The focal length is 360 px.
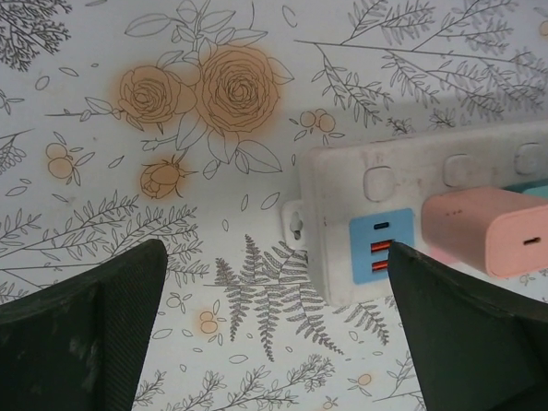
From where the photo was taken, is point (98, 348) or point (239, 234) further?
point (239, 234)

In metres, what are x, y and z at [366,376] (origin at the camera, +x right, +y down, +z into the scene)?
(0.058, 0.108, 0.227)

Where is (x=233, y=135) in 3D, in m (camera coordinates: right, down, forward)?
(-0.020, -0.035, 0.180)

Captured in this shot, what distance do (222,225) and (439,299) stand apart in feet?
0.374

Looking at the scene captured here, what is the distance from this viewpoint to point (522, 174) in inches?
7.27

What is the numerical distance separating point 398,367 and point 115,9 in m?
0.253

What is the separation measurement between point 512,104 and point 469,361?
0.183 m

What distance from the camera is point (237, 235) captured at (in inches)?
7.50

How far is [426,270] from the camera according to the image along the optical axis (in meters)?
0.111

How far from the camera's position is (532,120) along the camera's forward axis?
0.187m

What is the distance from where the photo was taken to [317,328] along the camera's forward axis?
213 millimetres

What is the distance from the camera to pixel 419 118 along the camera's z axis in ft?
0.653

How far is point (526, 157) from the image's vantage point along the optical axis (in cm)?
18.3

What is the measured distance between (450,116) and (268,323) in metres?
0.156

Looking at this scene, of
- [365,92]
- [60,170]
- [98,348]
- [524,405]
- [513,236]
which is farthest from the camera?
[365,92]

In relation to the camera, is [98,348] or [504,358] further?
[98,348]

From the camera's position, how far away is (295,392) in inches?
8.60

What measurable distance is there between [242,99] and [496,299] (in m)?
0.137

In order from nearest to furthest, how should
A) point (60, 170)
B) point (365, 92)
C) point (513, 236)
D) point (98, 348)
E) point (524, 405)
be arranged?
point (524, 405) → point (98, 348) → point (513, 236) → point (60, 170) → point (365, 92)

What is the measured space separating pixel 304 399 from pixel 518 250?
0.150m

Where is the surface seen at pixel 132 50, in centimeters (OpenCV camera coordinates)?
(-6.4, -7.1, 16.2)

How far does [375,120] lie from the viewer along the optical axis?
0.194 m

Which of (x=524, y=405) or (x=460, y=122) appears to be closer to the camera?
(x=524, y=405)
